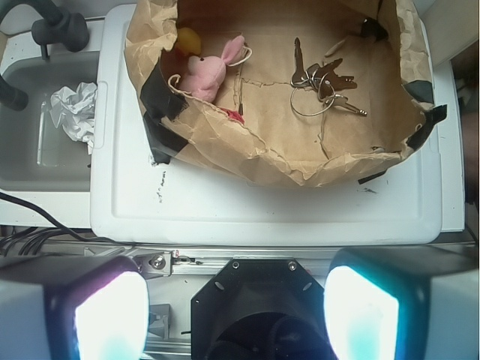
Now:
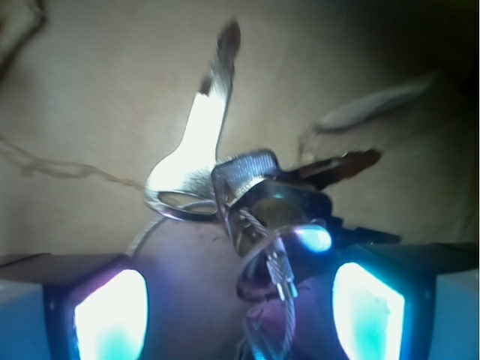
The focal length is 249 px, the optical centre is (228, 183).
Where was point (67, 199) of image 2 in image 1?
[271, 90]
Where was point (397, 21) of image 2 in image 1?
[337, 25]
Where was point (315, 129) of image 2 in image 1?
[325, 57]
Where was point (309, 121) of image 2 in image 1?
[322, 57]
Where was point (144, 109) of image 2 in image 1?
[282, 65]
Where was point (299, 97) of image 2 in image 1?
[318, 52]
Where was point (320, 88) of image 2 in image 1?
[323, 48]
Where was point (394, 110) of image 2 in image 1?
[342, 47]
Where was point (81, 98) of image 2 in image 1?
[266, 66]
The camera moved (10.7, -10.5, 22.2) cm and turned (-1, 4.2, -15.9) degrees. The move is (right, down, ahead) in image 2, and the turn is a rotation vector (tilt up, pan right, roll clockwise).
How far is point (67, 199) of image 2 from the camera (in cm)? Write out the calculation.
Match in image 1: (271, 90)
Lens distortion: too large to triangulate
Estimated depth: about 7.1 cm
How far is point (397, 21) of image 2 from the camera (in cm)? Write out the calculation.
Match in image 1: (337, 25)
Lens distortion: too large to triangulate
Estimated depth: about 7.3 cm
